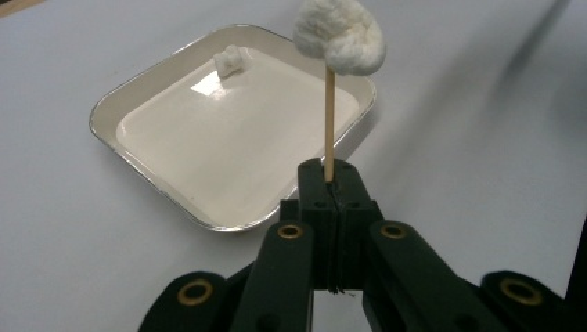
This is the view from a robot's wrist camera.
For this image, is the camera closer to the surface at x=298, y=306 or not, when compared with the surface at x=562, y=22? Answer in JSON.
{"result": true}
Depth of the surface at x=460, y=223 from the viewer? Report lengths in millimetres. Answer in JSON.
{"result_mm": 164}
So how much further back is the surface at x=10, y=79 than the surface at x=265, y=172, then? Report lengths in millimetres. Answer in JSON.
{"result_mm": 62}
Is the surface at x=247, y=205 in front of the surface at x=456, y=76, as seen from the camera? Answer in JSON.
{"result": true}
